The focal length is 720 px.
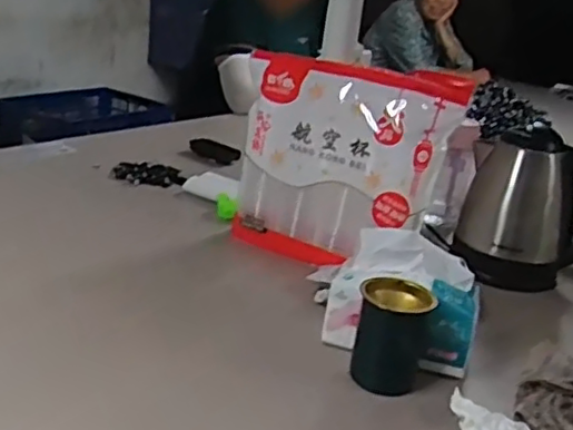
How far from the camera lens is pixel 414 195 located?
955mm

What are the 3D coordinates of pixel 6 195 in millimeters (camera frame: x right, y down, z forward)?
(-479, -33, 1236)

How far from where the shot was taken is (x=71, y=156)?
1.328 metres

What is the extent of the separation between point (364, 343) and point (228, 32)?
144.9 cm

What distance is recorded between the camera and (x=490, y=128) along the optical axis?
6.934ft

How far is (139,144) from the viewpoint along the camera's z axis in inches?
56.30

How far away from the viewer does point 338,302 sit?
79.6 centimetres

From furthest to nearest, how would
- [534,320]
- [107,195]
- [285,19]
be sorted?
[285,19]
[107,195]
[534,320]

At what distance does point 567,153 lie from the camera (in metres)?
0.985

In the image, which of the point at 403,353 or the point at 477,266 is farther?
the point at 477,266

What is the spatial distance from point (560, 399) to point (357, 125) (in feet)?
1.387

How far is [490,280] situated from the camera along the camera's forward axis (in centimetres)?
106.0

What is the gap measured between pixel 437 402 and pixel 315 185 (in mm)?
378

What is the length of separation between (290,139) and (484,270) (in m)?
0.344

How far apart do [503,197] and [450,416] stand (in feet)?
1.450

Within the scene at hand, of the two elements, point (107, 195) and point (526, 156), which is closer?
point (526, 156)

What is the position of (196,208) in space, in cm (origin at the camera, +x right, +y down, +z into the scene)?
(-14.6, -1.0, 116.9)

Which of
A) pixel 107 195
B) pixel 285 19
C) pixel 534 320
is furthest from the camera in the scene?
pixel 285 19

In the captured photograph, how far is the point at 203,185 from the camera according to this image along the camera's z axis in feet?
3.991

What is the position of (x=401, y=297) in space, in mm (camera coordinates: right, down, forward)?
(119, 86, 751)

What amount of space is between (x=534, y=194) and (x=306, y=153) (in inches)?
12.96

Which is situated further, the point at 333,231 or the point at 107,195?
the point at 107,195

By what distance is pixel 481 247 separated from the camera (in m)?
1.047
